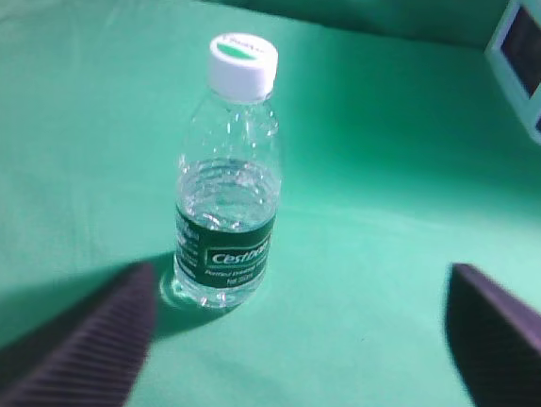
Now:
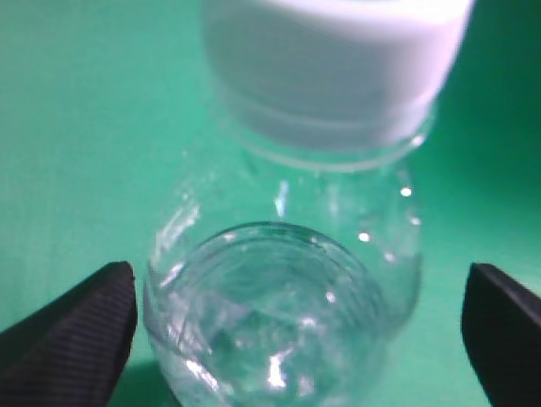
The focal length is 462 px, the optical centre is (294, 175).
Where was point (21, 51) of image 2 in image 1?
[45, 83]
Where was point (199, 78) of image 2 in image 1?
[174, 102]
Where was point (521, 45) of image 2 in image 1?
[395, 82]
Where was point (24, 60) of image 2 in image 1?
[49, 89]
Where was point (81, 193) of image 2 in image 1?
[104, 170]
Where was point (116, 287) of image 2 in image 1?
on the gripper
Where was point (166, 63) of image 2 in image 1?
[150, 92]
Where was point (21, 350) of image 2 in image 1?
on the gripper
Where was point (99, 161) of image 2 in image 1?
[113, 153]
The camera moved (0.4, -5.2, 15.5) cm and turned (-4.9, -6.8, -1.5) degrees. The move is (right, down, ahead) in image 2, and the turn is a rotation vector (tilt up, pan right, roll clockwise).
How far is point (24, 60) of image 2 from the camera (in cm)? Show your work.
In image 1: (49, 89)
Lens distortion: small
Without the rotation = (49, 89) rotated by (4.9, 6.8, 1.5) degrees = (114, 48)
Disparity in x = 114 - 24 = 90 px
Pixels from centre = 114 - 294 = -180 px
Depth = (focal length * move right - pixels from centre * move ahead) / disparity = (462 * 0.4 - (-180) * 15.5) / 90 = (184.8 - (-2790)) / 90 = 2974.8 / 90 = 33.1 cm
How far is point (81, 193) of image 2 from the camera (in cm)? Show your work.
In image 1: (104, 170)
Lens distortion: small
Without the rotation = (104, 170) rotated by (4.9, 6.8, 1.5) degrees = (165, 127)
Disparity in x = 165 - 81 = 84 px
Pixels from centre = 165 - 294 = -129 px
Depth = (focal length * move right - pixels from centre * move ahead) / disparity = (462 * 0.4 - (-129) * 15.5) / 84 = (184.8 - (-1999.5)) / 84 = 2184.3 / 84 = 26.0 cm
